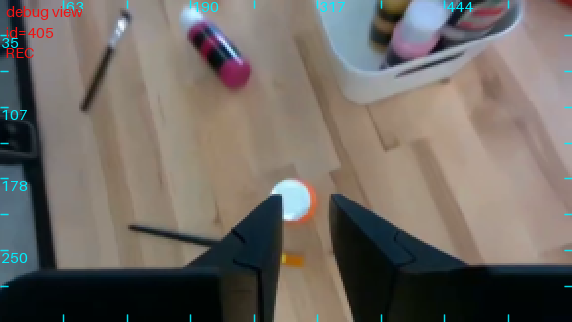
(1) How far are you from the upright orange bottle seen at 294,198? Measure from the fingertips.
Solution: 7.9 centimeters.
